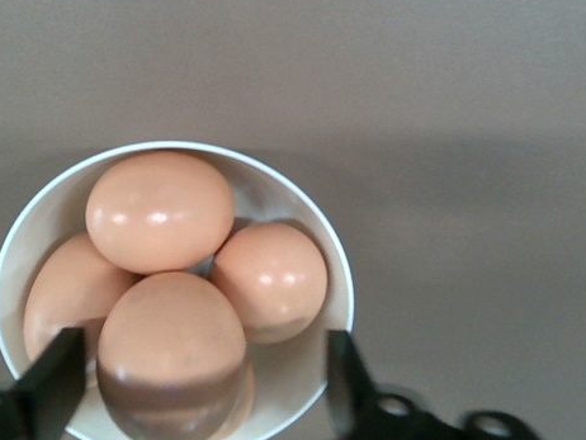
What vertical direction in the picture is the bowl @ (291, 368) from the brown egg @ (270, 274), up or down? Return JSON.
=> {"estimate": "down"}
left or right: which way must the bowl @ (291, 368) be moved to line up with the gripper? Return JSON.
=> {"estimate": "left"}
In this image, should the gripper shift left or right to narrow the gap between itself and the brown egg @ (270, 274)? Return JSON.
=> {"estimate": "right"}
